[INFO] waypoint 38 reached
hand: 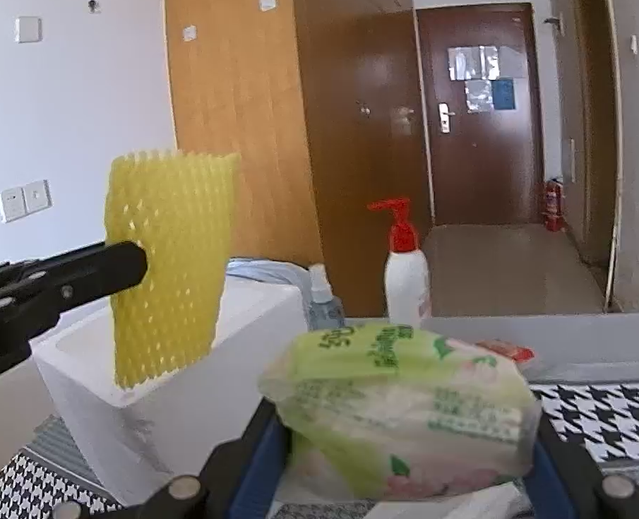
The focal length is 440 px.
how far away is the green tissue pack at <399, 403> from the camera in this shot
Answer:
9.8 cm
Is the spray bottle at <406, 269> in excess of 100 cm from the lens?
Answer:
no
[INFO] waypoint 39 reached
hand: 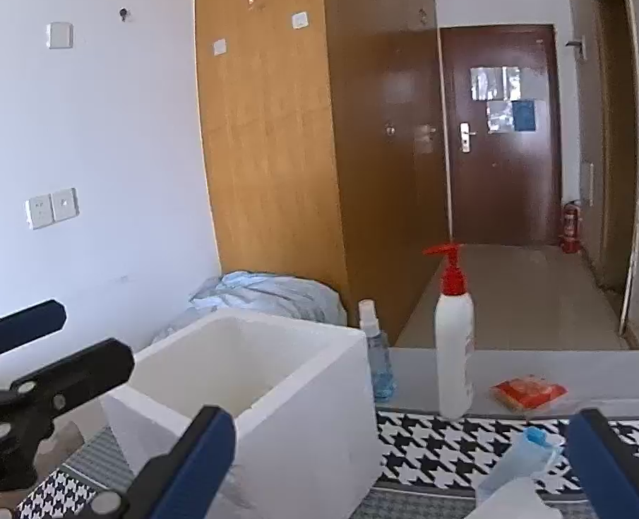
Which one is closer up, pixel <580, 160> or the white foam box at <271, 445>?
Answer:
the white foam box at <271, 445>
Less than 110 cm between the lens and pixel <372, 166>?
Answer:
no
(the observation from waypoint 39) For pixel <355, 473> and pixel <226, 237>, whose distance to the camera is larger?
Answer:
pixel <226, 237>
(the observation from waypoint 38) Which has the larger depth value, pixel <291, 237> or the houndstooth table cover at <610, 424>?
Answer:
pixel <291, 237>
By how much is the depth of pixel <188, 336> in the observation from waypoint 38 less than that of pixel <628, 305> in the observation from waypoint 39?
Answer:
160.8 cm
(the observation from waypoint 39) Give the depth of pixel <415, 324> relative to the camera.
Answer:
242.7 cm
